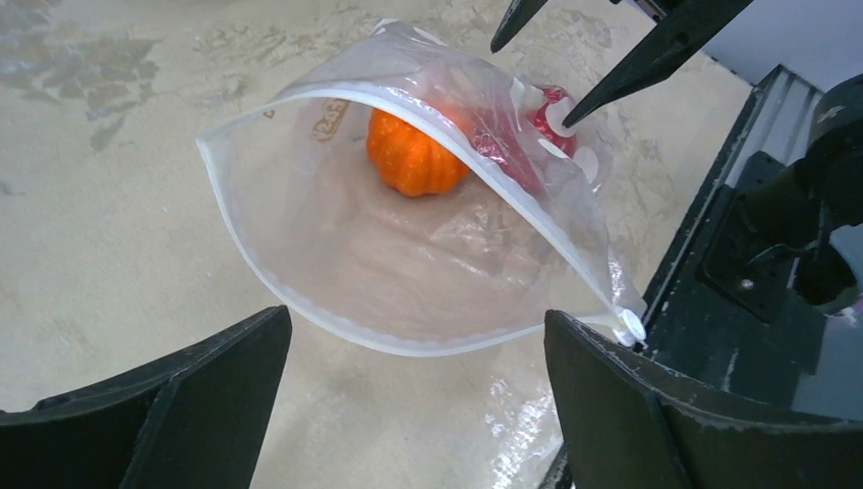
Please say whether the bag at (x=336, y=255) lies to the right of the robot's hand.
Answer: No
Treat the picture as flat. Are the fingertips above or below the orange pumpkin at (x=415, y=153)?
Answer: In the picture, the fingertips are below the orange pumpkin at (x=415, y=153).
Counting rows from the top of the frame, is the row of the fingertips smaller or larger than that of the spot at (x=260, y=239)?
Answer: The row number is larger for the fingertips.
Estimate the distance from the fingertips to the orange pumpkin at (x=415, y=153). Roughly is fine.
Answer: I estimate 0.17 metres.
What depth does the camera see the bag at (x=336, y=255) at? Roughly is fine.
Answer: About 0.30 metres.
